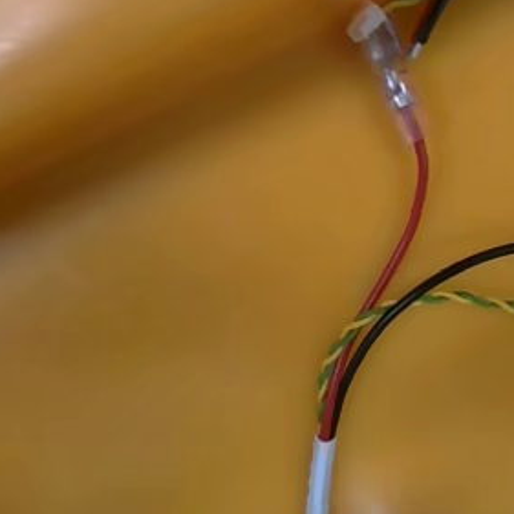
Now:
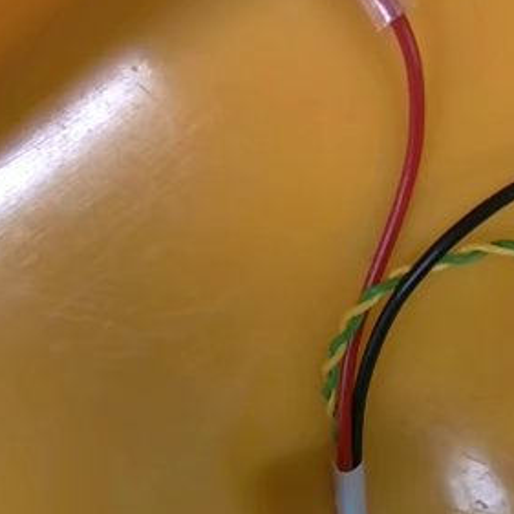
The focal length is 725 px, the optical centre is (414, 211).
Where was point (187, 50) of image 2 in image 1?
[277, 135]
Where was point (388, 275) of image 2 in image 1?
[380, 304]
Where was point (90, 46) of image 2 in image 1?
[213, 122]
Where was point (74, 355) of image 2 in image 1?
[144, 329]
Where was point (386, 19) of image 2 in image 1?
[411, 140]
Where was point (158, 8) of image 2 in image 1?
[265, 106]
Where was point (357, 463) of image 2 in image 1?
[332, 437]
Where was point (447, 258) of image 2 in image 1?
[422, 298]
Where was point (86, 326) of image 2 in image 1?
[159, 309]
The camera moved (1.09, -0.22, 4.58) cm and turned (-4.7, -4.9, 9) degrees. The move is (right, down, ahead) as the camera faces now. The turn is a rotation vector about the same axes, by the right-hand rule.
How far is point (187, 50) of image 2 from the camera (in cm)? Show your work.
In image 1: (277, 135)
Lens distortion: small
Without the rotation = (277, 135) rotated by (4.7, 4.9, -9) degrees = (324, 93)
Disparity in x = 324 - 187 = 137 px
Pixels from centre = 324 - 414 = -90 px
Depth = (focal length × move right - pixels from centre × move ahead) / disparity = (725 × 1.09 - (-90) × 4.58) / 137 = (790.25 - (-412.2)) / 137 = 1202.45 / 137 = 8.8 cm
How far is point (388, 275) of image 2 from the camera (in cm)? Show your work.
In image 1: (380, 304)
Lens distortion: small
Without the rotation = (380, 304) rotated by (4.7, 4.9, -9) degrees = (452, 244)
Disparity in x = 452 - 388 = 64 px
Pixels from centre = 452 - 414 = 38 px
Depth = (focal length × move right - pixels from centre × move ahead) / disparity = (725 × 1.09 - 38 × 4.58) / 64 = (790.25 - 174.04) / 64 = 616.21 / 64 = 9.6 cm
